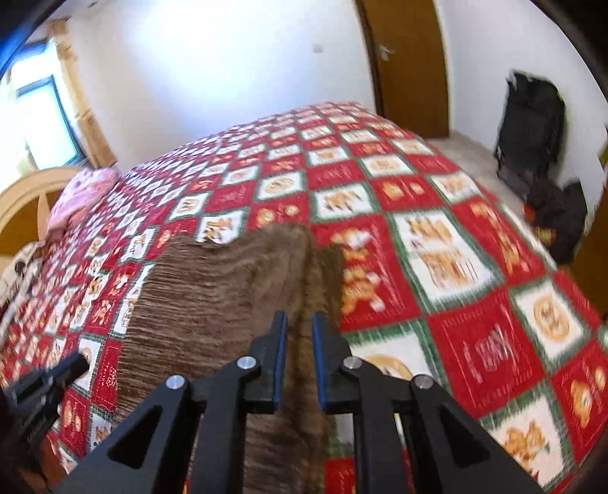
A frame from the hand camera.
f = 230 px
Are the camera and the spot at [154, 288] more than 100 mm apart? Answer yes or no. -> yes
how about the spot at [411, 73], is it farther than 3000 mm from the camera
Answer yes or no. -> no
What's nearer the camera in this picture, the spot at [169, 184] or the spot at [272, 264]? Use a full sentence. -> Weighing the spot at [169, 184] against the spot at [272, 264] for camera distance, the nearer is the spot at [272, 264].
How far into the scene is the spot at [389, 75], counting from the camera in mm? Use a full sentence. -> The distance from the camera to the spot at [389, 75] comes out to 1491 mm.
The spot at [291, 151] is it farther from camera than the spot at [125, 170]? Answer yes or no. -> no
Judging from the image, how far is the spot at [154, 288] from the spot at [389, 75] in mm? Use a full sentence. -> The straight-line distance between the spot at [154, 288] and the spot at [389, 75] is 2337 mm.
